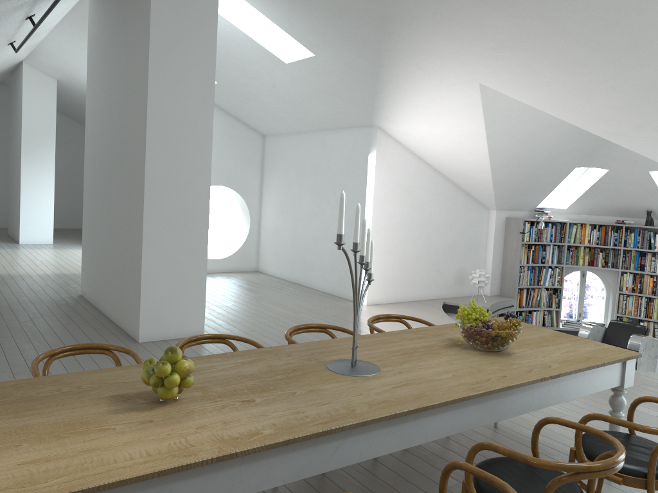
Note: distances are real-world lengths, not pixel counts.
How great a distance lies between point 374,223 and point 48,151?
886 cm

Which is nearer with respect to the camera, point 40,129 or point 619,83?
point 619,83

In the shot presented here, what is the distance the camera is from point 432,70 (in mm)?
6098

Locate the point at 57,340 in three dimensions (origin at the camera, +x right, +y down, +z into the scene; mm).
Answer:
(-2718, 1113, 5702)

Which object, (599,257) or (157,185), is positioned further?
(599,257)

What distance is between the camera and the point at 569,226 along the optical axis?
993 cm

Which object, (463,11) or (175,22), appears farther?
(175,22)

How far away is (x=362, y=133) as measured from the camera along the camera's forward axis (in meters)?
8.45

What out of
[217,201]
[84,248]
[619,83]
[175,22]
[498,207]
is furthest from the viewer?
[217,201]

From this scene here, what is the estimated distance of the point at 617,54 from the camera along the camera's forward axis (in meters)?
4.67

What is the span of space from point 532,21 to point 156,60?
3.51 metres

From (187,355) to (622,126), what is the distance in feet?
15.8

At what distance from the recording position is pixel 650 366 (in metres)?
7.76

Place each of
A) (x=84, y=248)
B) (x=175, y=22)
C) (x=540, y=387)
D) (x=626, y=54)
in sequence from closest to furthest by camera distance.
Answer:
(x=540, y=387), (x=626, y=54), (x=175, y=22), (x=84, y=248)

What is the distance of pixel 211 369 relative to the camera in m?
2.66

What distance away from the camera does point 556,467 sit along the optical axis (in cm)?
208

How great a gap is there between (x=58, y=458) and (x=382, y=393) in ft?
4.20

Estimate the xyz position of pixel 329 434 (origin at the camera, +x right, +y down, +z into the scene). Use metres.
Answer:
(0.00, 0.75, 2.08)

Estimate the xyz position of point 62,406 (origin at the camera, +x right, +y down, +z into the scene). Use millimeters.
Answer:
(-998, 664, 2133)

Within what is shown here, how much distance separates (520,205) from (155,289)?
21.2 feet

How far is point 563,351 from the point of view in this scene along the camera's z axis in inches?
132

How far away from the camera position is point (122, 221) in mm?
6301

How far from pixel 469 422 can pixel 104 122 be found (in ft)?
19.5
